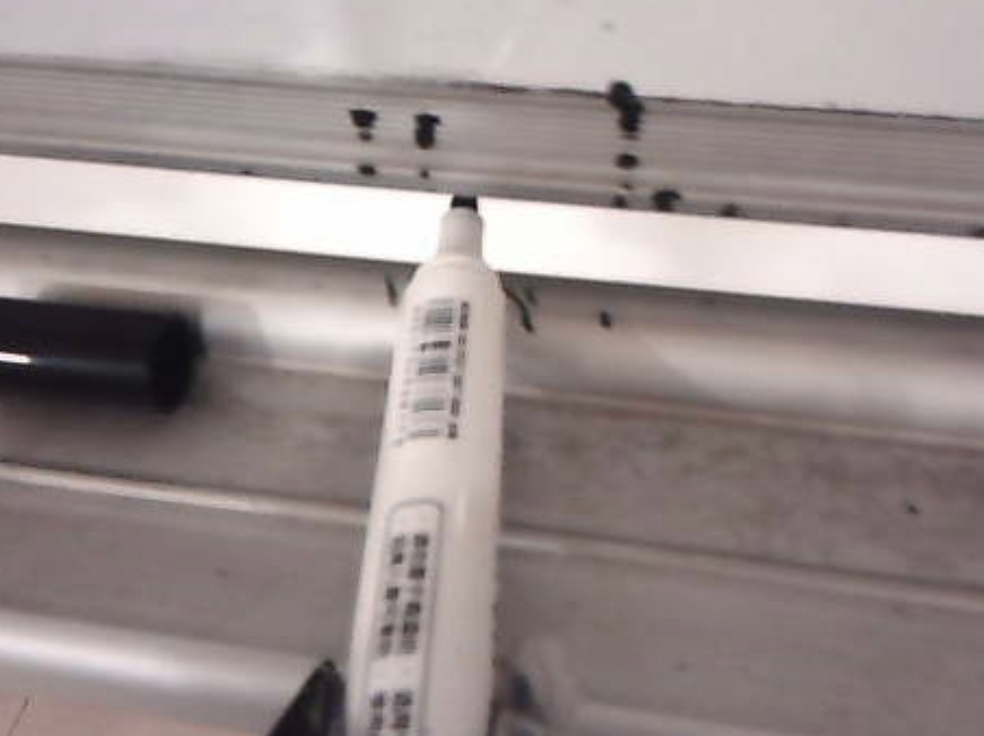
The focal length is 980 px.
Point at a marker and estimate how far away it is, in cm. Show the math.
Location: (424, 615)
Edge pixels: (369, 517), (497, 526)
Size in the image = √((497 − 369)² + (526 − 517)²) = 128 px
Real size ≈ 1.4 cm
Depth = focal length × real size ÷ size in the image = 980 × 1.4 ÷ 128 = 10.7 cm
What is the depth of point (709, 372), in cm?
15.3
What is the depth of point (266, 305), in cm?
15.7
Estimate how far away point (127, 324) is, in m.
0.151
